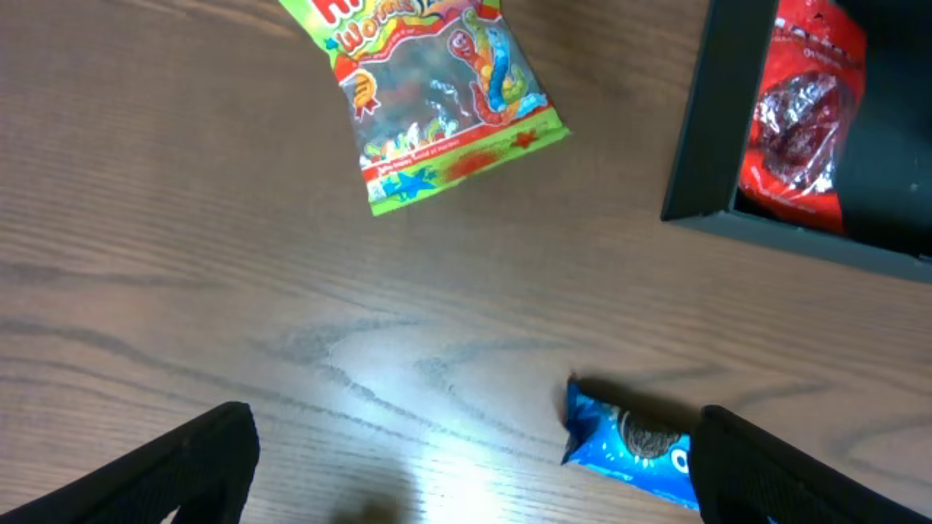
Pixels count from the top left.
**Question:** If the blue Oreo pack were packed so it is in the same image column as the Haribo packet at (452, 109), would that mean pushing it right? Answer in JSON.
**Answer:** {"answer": "no"}

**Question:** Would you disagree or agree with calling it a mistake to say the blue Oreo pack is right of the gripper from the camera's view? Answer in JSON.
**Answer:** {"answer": "disagree"}

